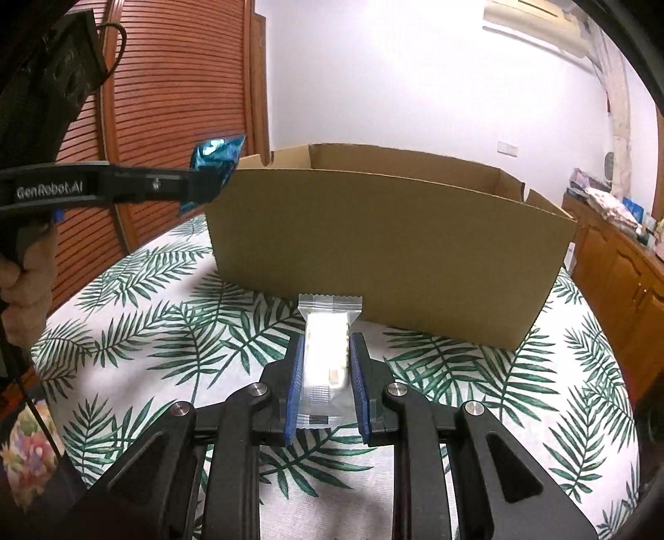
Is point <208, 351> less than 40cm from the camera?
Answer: Yes.
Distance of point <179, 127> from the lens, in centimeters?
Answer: ~69cm.
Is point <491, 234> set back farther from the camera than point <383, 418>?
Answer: Yes.
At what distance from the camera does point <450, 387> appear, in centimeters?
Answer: ~15cm.
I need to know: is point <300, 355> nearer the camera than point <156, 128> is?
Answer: Yes.
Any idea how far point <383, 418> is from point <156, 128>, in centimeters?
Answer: ~94cm.
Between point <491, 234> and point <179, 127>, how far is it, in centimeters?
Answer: ~97cm.
